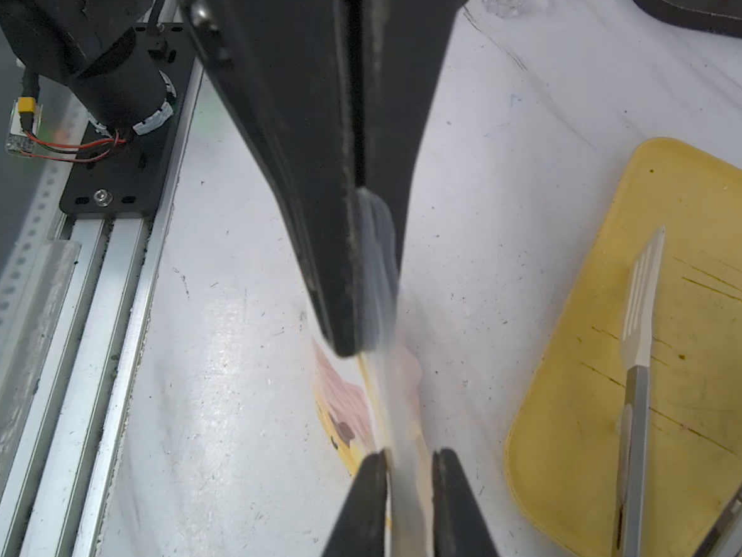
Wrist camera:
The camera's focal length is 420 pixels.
| end effector tip to the yellow tray at (x=737, y=260) distance | 343mm |
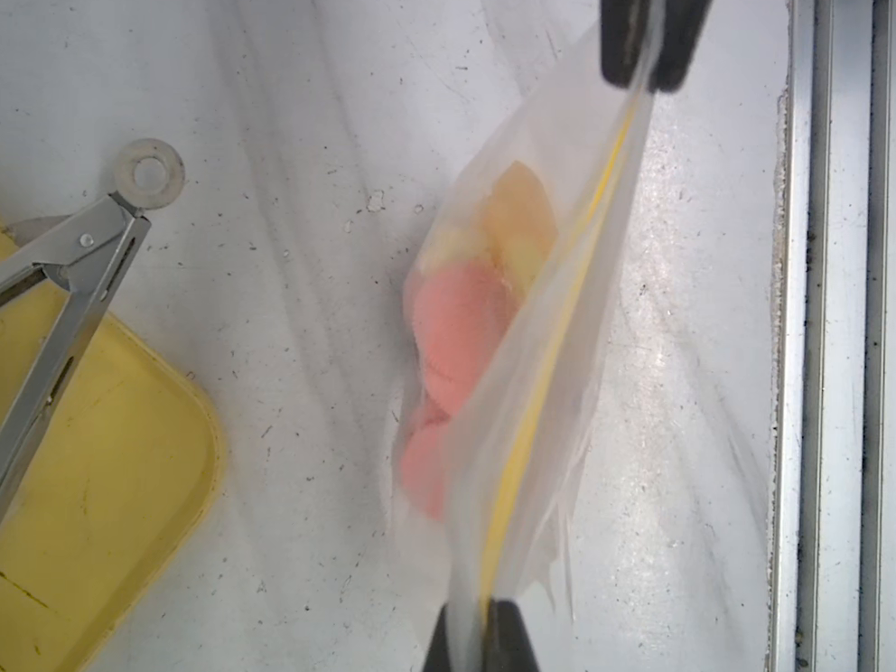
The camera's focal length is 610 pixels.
| end effector tip to the yellow tray at (x=90, y=456) distance | 205mm |
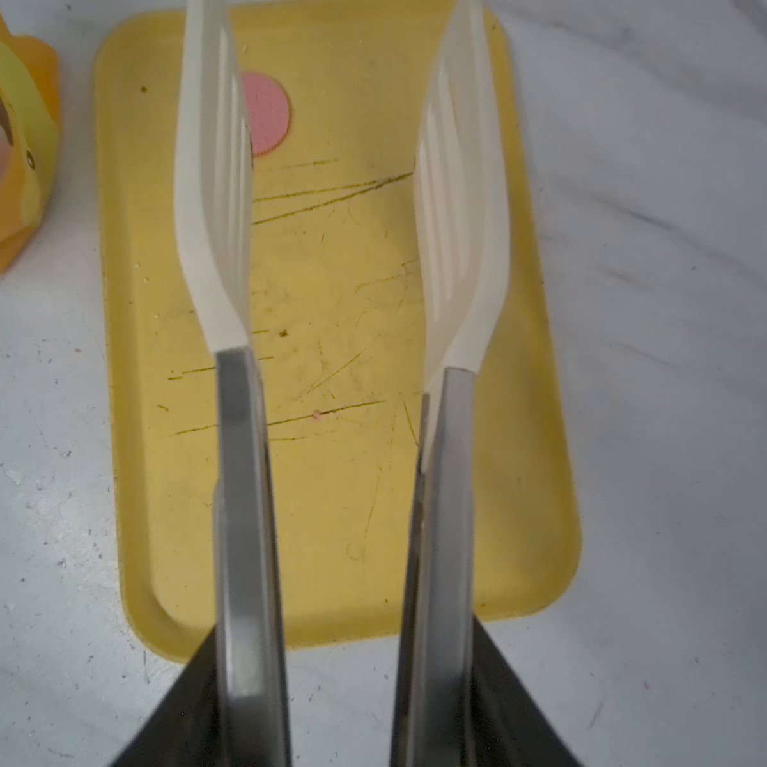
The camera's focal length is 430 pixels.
| end effector tip to the yellow tray at (x=335, y=531) distance | 123mm |
